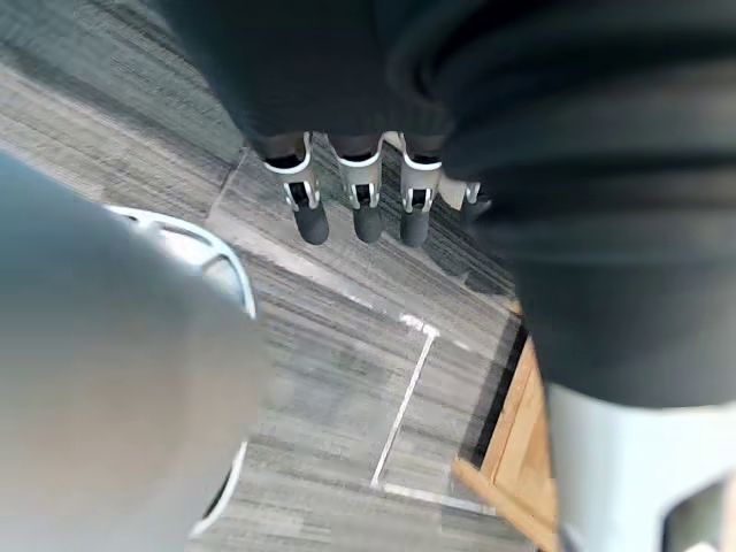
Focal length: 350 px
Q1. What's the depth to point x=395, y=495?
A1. about 64.2 cm

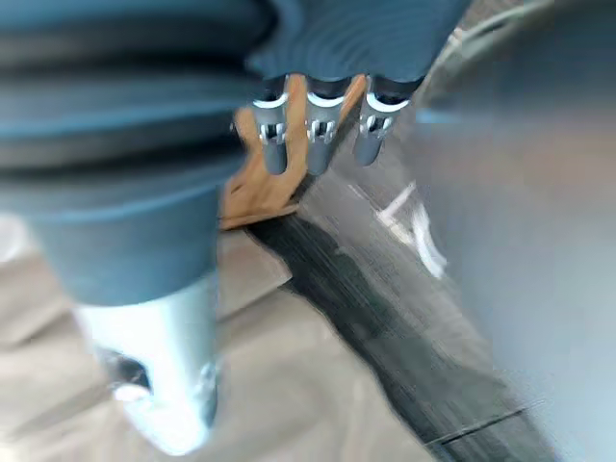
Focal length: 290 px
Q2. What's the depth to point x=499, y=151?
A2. about 10.1 cm

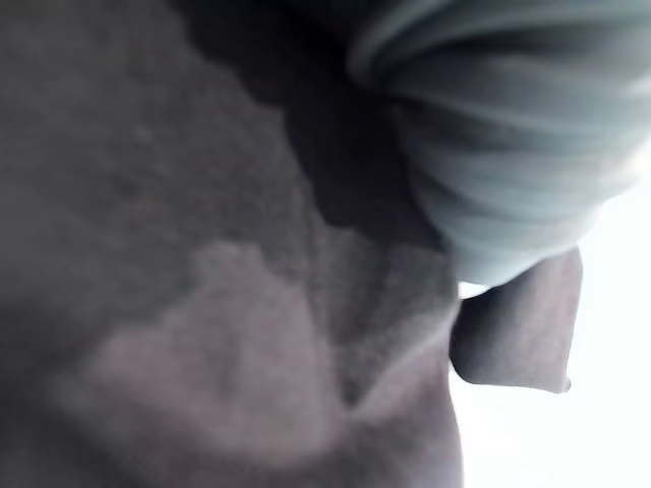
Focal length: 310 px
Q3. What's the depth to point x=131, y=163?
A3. about 6.3 cm

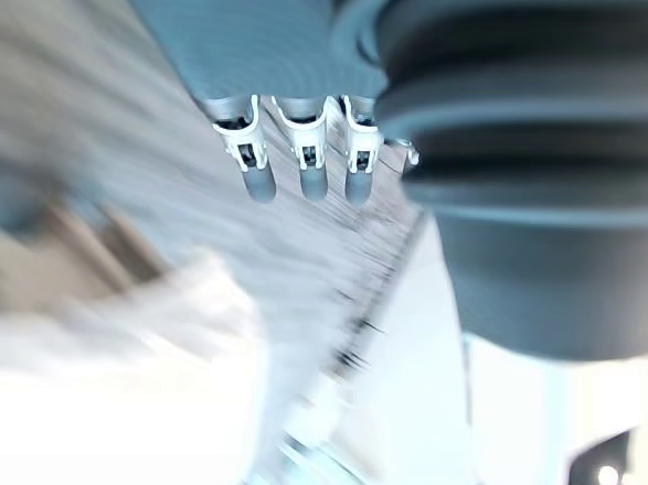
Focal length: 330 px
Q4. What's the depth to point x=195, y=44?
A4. about 6.6 cm

